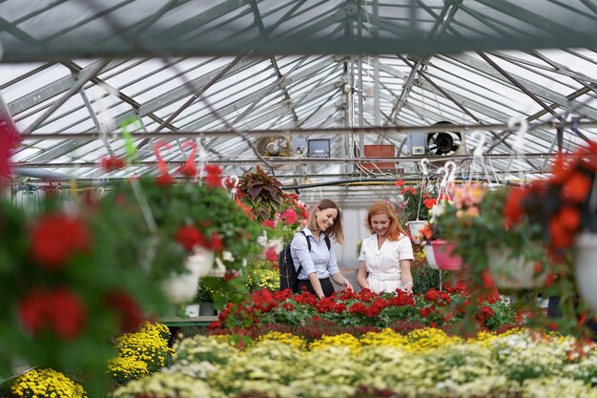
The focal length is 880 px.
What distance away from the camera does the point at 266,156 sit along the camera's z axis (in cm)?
1166

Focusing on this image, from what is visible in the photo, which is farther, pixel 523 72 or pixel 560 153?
pixel 523 72

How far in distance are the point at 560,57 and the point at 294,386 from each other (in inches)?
248

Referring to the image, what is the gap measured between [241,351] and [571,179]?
2.06 m

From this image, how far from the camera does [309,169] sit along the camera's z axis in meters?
21.5

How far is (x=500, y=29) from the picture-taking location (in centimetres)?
355

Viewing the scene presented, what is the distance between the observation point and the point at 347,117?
1778cm

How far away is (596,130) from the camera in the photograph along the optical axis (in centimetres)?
1092

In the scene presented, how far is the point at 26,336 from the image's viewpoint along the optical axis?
2.02 meters

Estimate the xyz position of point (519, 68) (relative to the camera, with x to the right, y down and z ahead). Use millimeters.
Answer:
(2402, -1421, 9602)

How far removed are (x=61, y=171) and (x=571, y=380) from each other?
1080cm

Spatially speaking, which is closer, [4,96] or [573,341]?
[573,341]

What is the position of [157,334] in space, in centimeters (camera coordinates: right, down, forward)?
(-125, 120, 785)

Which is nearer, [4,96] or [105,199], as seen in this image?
[105,199]

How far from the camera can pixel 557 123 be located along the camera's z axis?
4.50m

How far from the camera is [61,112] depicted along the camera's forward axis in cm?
891

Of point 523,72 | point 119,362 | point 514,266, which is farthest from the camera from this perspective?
point 523,72

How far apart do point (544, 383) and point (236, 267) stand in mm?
1307

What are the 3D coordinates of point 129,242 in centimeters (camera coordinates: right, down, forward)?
(-44, 11, 229)

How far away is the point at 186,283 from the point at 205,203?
0.39 m

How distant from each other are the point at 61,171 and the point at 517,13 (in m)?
10.1

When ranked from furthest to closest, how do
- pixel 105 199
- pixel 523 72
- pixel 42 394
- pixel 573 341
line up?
pixel 523 72 → pixel 42 394 → pixel 573 341 → pixel 105 199

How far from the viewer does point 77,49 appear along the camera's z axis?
11.1ft
